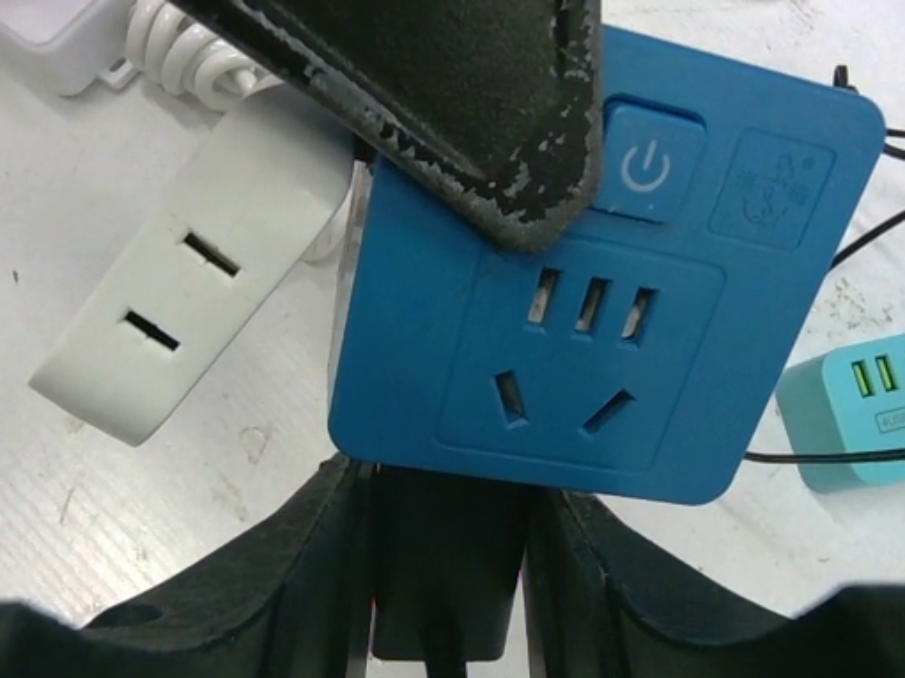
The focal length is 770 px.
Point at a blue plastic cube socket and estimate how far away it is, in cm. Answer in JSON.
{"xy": [571, 369], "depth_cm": 9.6}
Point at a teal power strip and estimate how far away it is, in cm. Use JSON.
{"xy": [893, 392], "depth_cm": 26.3}
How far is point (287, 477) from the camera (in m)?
0.26
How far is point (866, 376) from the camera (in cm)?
26.4
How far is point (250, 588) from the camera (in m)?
0.08
